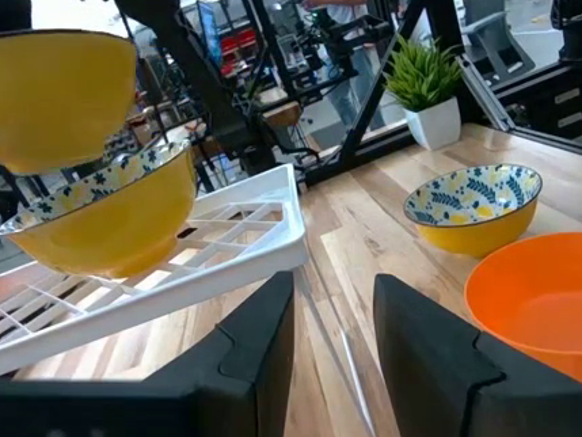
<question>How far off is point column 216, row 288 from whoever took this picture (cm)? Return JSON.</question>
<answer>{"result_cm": 22.6}</answer>
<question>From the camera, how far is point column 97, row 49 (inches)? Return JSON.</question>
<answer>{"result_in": 8.6}</answer>
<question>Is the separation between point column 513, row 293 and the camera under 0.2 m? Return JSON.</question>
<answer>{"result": false}</answer>
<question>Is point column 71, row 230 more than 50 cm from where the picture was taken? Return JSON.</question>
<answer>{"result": false}</answer>
